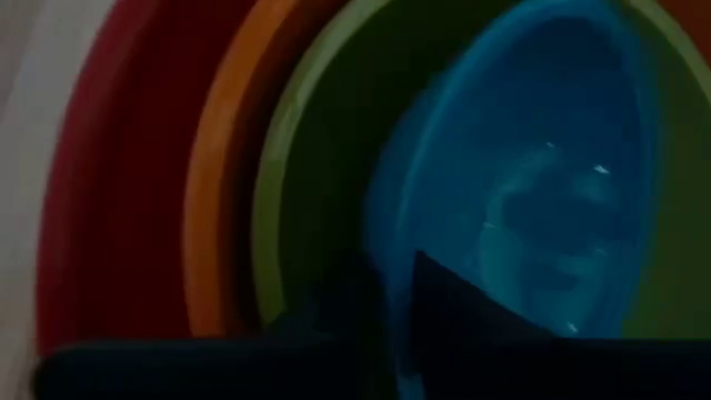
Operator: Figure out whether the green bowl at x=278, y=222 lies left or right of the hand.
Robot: left
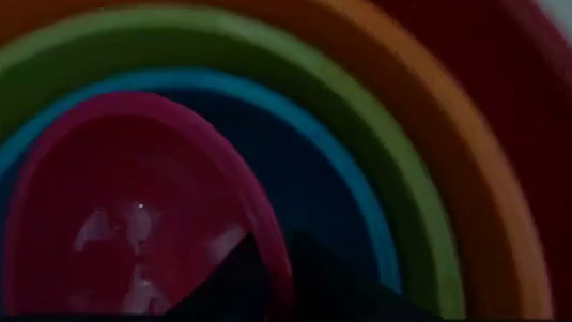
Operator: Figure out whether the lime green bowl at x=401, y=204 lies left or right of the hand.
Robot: right
